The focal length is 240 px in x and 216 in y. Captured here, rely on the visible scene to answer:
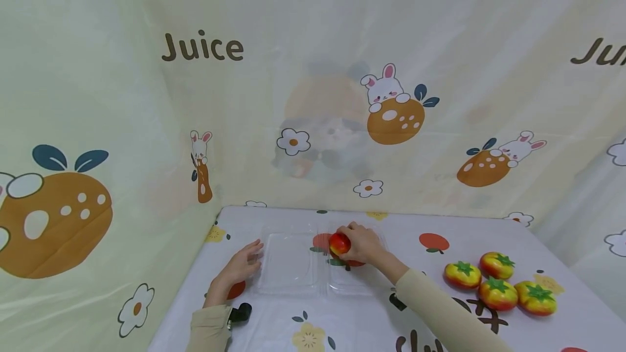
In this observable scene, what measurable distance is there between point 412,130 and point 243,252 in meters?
0.530

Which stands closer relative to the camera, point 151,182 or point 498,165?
point 151,182

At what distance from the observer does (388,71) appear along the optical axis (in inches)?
20.23

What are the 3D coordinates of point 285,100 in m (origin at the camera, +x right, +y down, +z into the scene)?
(-0.041, -0.198, 0.561)

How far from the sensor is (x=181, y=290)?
566 millimetres

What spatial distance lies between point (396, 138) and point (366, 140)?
7.5cm

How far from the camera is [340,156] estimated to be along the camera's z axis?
0.668 metres

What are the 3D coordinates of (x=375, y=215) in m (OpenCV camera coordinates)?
(0.249, 0.150, 0.824)

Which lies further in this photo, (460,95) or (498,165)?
(498,165)

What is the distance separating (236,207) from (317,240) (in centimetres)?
32.1

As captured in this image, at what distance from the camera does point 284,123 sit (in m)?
0.603

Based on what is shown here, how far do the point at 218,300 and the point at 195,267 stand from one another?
19.0cm

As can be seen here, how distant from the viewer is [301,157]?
676 millimetres

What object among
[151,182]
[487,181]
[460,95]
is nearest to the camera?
[151,182]

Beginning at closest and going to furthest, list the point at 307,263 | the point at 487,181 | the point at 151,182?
the point at 151,182
the point at 307,263
the point at 487,181

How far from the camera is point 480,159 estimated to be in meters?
0.683

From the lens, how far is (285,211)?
818mm

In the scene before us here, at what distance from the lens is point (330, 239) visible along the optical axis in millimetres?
660

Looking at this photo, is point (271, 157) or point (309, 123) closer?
point (309, 123)

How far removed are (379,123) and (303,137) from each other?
0.191 m

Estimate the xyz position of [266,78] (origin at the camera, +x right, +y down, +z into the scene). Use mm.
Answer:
(-79, -238, 528)

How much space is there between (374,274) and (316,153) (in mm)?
383

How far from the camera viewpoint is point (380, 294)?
57.4 cm
